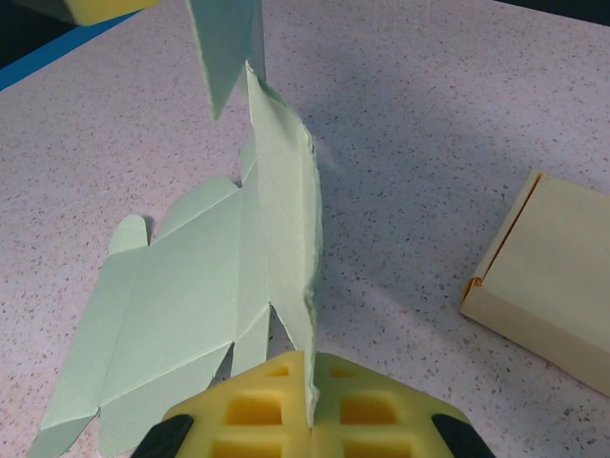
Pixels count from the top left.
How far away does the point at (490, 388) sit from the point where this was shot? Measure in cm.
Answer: 22.7
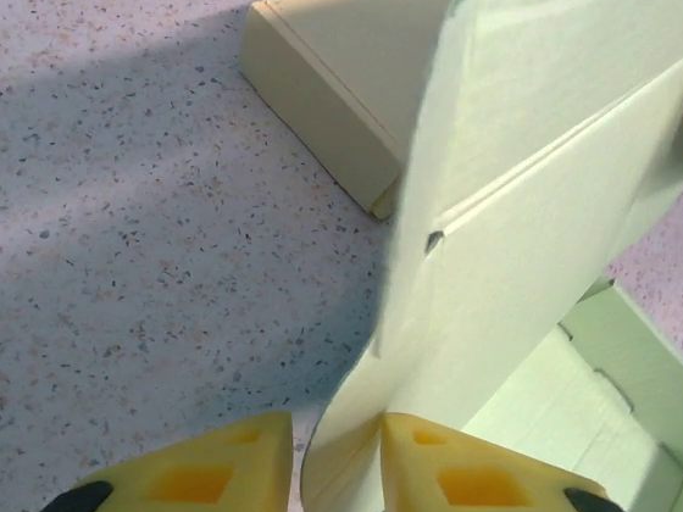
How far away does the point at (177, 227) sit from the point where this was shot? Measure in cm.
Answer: 19.5
